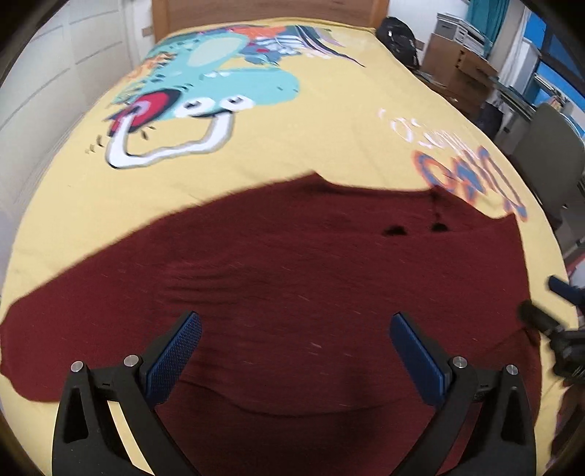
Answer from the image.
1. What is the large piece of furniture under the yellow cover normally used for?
Sleeping or resting
2. Figure out whether the spot at pixel (290, 114) or the spot at pixel (330, 289) is nearer the camera.
the spot at pixel (330, 289)
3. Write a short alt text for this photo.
A dark red garment lies spread out on a yellow cover with cartoon prints, with dark gripper parts at the bottom.
4. Looking at this photo, what's the depth of the yellow bedspread at pixel (292, 154)?
about 28.2 cm
5. Please tell me the depth of the spot at pixel (403, 256) as seen from the camera.
about 20.7 cm
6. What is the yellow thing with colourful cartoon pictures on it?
It is a printed fabric cover spread over a bed.
7. What is the depth value of the dark red knitted sweater at pixel (292, 278)?
about 18.9 cm
